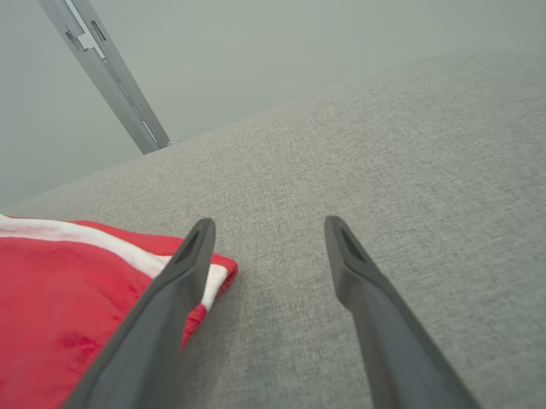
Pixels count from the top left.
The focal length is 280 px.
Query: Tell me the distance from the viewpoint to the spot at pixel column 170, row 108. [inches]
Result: about 23.3 inches
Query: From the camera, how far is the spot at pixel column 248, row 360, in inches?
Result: about 4.5 inches
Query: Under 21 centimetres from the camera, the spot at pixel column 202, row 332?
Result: yes
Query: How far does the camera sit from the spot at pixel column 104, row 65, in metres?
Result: about 0.515 metres
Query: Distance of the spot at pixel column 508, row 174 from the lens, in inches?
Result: about 5.9 inches
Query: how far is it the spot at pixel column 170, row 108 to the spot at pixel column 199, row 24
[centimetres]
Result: about 17.7 centimetres
